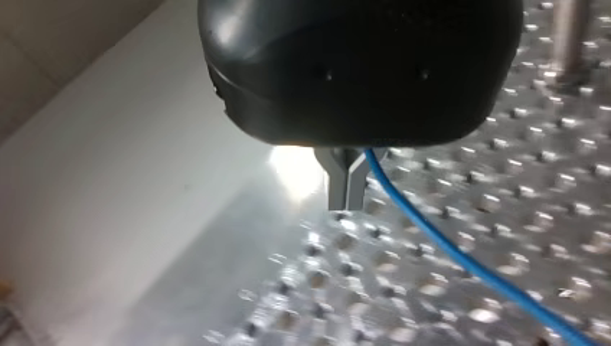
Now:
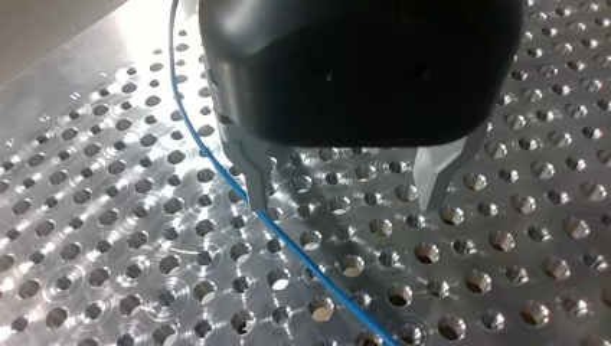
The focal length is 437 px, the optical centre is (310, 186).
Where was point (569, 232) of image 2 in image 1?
out of view
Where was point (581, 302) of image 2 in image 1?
out of view
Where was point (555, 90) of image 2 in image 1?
out of view
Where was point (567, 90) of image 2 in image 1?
out of view
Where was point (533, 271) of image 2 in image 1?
out of view
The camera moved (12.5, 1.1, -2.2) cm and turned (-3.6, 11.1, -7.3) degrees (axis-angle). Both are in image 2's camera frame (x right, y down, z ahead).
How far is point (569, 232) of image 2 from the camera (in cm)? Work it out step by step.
Match in image 1: out of view, so can't triangulate
Estimated depth ≈ 16.7 cm
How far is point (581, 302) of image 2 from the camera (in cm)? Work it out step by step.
Match in image 1: out of view, so can't triangulate
Estimated depth ≈ 14.9 cm
